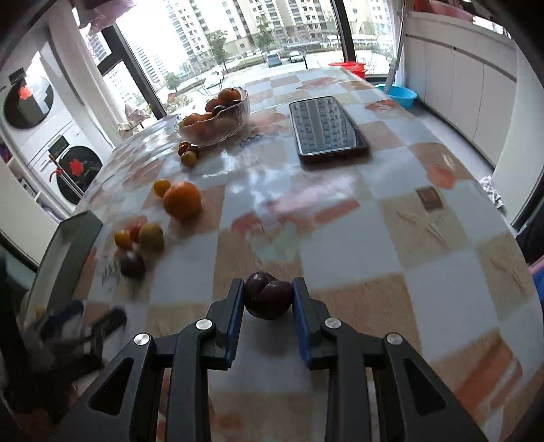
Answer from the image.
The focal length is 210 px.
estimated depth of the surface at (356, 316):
10.8 centimeters
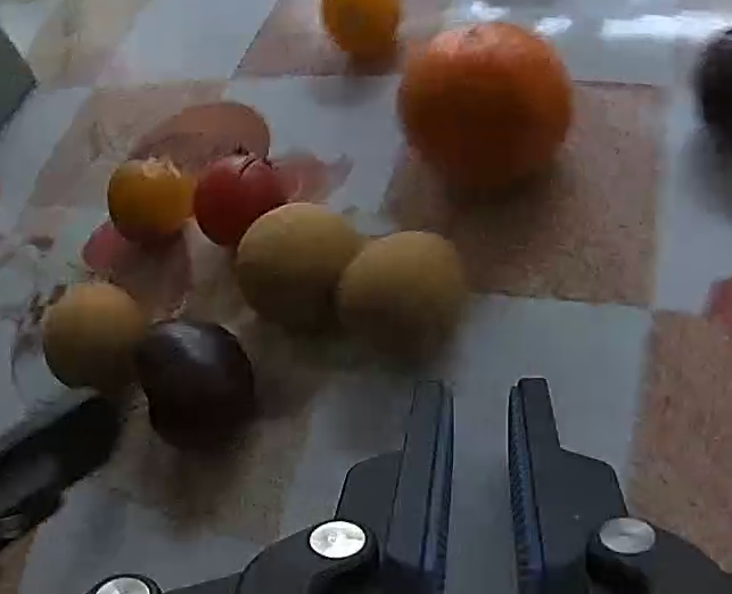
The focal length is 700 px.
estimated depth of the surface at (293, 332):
16.0 centimeters
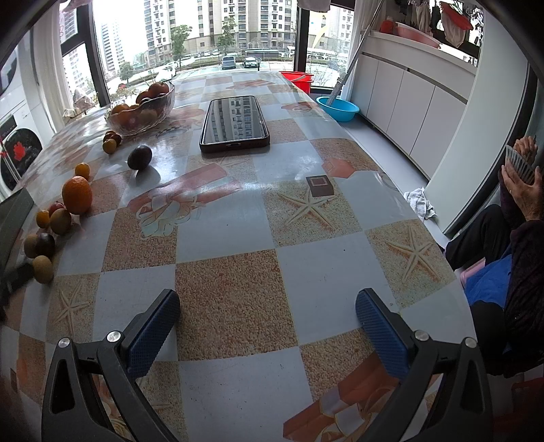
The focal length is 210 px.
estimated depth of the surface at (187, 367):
8.9 centimeters
